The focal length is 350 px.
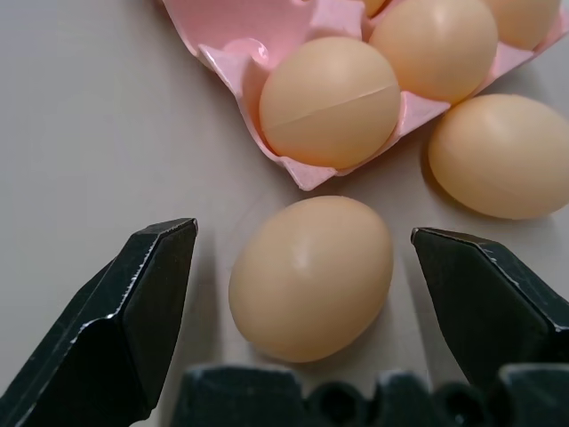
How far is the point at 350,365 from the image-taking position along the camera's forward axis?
100 mm

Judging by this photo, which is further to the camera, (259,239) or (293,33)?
(293,33)

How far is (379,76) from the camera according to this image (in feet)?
0.32

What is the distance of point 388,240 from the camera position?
9.2 cm

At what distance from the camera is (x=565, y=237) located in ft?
0.41

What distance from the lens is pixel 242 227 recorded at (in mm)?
120

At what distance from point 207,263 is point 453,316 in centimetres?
7.2

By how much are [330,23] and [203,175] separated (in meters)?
0.07

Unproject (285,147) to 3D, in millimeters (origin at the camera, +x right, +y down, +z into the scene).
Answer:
(2, -20, 106)

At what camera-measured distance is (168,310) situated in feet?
0.25

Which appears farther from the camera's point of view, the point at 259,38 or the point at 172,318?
the point at 259,38

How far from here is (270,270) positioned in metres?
0.08

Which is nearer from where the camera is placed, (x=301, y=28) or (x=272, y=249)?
(x=272, y=249)

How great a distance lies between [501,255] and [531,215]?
5.5 cm

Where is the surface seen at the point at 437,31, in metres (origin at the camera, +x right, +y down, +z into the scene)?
(0.050, -0.057, 0.109)

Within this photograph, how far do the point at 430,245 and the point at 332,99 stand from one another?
0.157ft

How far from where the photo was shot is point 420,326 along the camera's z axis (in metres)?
0.11

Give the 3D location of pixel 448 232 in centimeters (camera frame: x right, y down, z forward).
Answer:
(4.3, 0.5, 9.0)

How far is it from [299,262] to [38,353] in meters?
0.05

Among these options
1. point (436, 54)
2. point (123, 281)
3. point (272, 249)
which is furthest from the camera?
point (436, 54)

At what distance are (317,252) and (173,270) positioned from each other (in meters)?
0.03

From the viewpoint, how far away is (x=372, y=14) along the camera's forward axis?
0.430 ft

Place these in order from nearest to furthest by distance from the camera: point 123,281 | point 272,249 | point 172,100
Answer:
point 123,281 < point 272,249 < point 172,100
